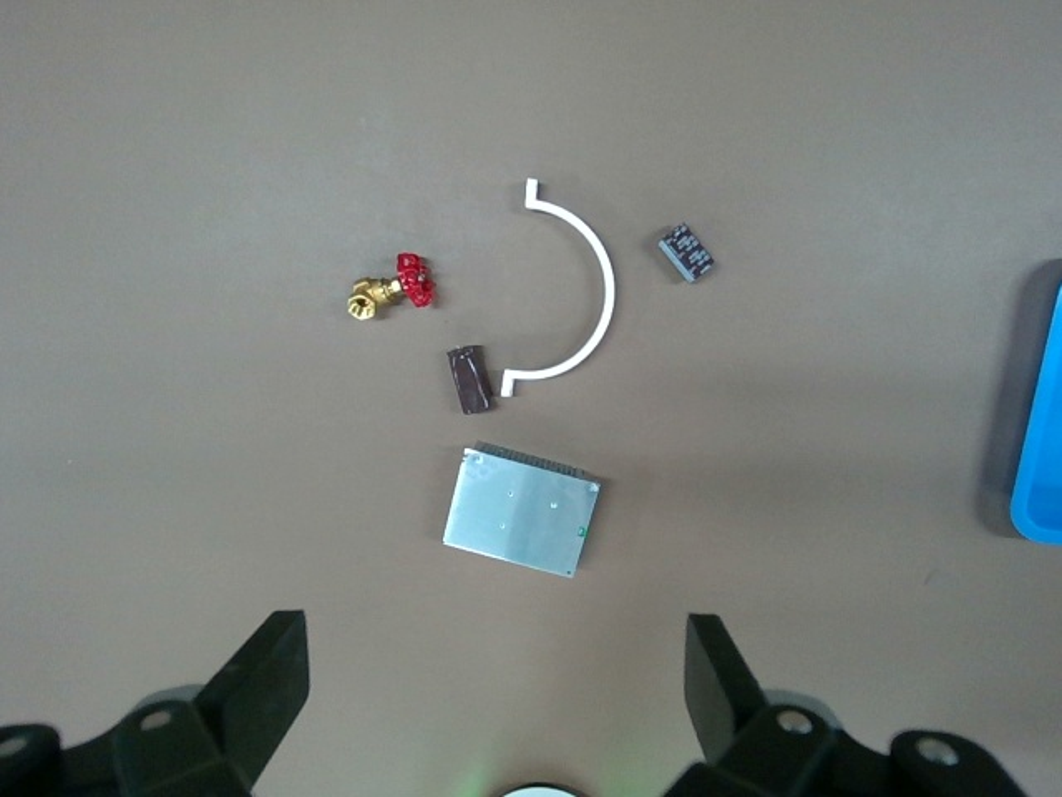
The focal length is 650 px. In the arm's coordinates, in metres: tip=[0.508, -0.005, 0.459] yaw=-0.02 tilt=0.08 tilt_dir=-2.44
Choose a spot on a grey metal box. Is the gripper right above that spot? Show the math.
Grey metal box: at (521, 508)
Going straight down, the gripper lands at: (553, 403)
Error right in the image ≈ -0.030 m
Error up in the image ≈ -0.094 m
Image right, in the arm's axes = (cos(yaw), sin(yaw)) = (cos(-0.02), sin(-0.02)) = (1.000, -0.020)
Image up, in the arm's axes = (-sin(yaw), cos(yaw)) = (0.020, 1.000)
Move = error right × image right + error up × image up = -0.030 × (1.000, -0.020) + (-0.094) × (0.020, 1.000) = (-0.032, -0.093) m
Target = tip + move = (0.508, -0.005) + (-0.032, -0.093) = (0.476, -0.098) m
Length of the move = √((-0.032)² + (-0.093)²) = 0.098 m
Lined up (within 0.02 m)? 0.098 ≥ 0.02, so no
